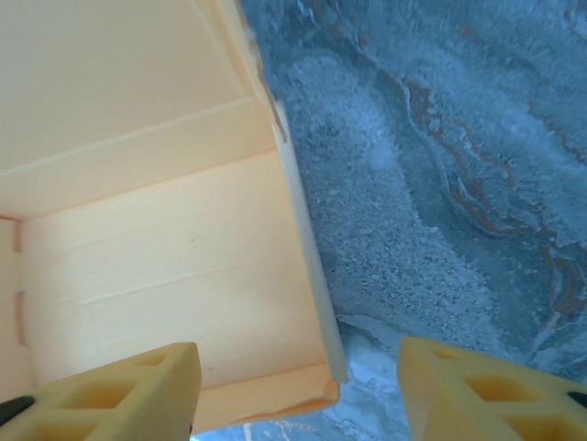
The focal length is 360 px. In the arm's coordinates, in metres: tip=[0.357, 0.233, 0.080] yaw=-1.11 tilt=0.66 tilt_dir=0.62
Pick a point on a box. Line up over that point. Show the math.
Box: pixel (138, 184)
Going straight down, the gripper lands at: (316, 332)
Error right in the picture: about -0.083 m
Error up in the picture: about 0.069 m
Picture right, in the arm's axes = (cos(yaw), sin(yaw)) = (cos(-1.11), sin(-1.11)) = (0.445, -0.896)
Picture up, in the arm's axes = (-sin(yaw), cos(yaw)) = (0.896, 0.445)
Move = error right * picture right + error up * picture up = -0.083 * (0.445, -0.896) + 0.069 * (0.896, 0.445) = (0.025, 0.105) m
Target = tip + move = (0.357, 0.233) + (0.025, 0.105) = (0.382, 0.338) m
Length of the move = sqrt(0.025^2 + 0.105^2) = 0.108 m
Lined up before the move (within 0.02 m)? 0.108 >= 0.02, so no
